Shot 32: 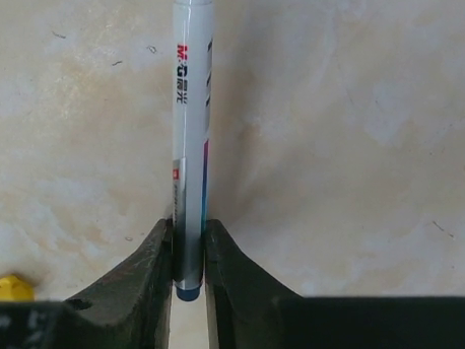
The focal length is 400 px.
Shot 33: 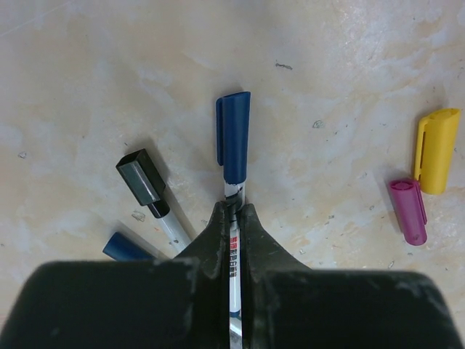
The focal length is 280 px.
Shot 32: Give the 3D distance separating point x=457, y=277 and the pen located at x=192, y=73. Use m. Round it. 0.14 metres
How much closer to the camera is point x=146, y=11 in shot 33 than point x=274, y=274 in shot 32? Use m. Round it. 0.06 metres
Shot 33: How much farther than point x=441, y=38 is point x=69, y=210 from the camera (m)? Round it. 0.04 metres
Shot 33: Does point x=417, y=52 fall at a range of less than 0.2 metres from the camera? yes
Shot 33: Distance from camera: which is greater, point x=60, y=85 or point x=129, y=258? point x=129, y=258
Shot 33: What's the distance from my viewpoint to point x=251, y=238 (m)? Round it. 0.10 metres
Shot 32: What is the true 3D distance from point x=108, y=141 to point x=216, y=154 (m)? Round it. 0.04 metres
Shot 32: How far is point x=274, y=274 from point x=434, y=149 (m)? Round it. 0.08 metres
